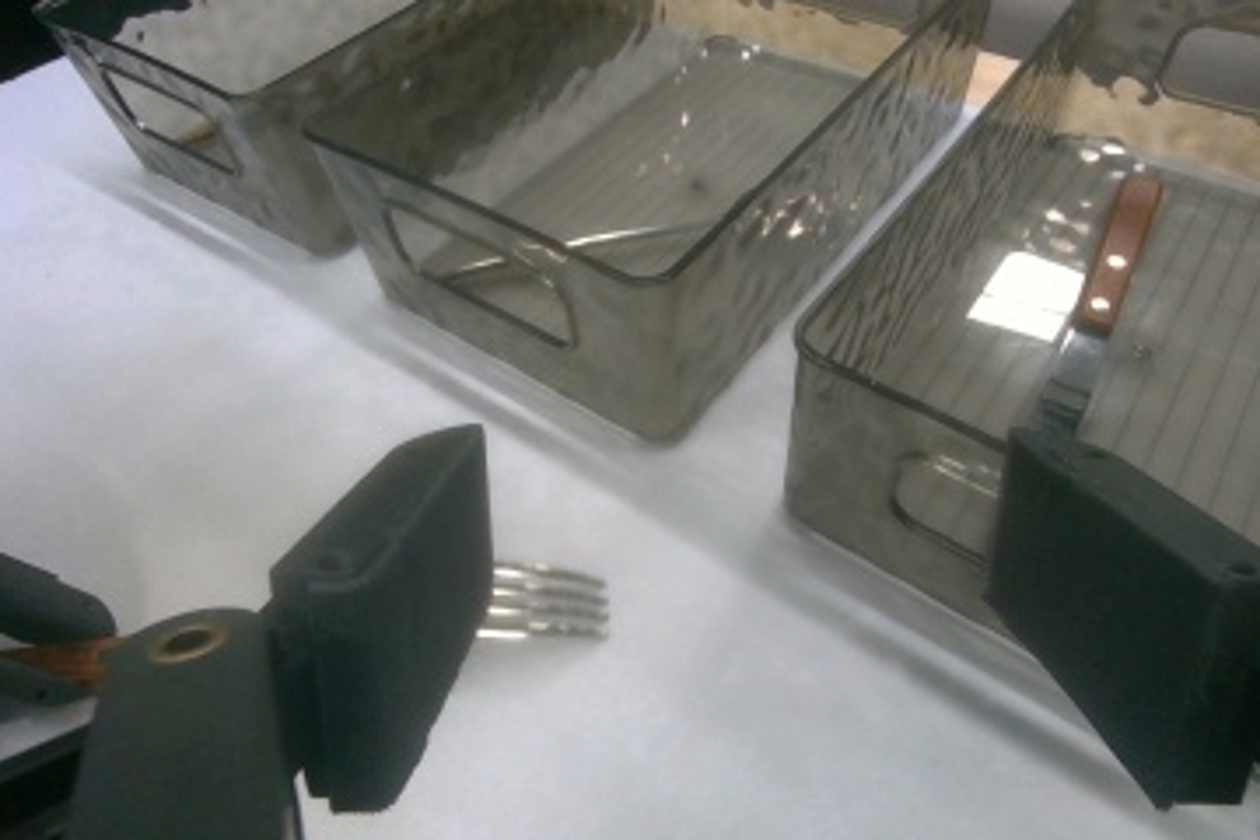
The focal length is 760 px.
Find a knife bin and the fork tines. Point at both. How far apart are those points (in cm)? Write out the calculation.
Knife bin: at (1156, 351), depth ≈ 27.7 cm
Fork tines: at (547, 596), depth ≈ 22.5 cm
Offset in the image plane ≈ 22.8 cm
Depth offset = 27.7 − 22.5 = 5.2 cm
Straight-line distance = √(offset in the image plane² + depth offset²) = √(22.8² + 5.2²) = 23.4 cm
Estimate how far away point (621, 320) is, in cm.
21.7
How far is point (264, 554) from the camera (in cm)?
24.4
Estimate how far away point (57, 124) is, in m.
0.414
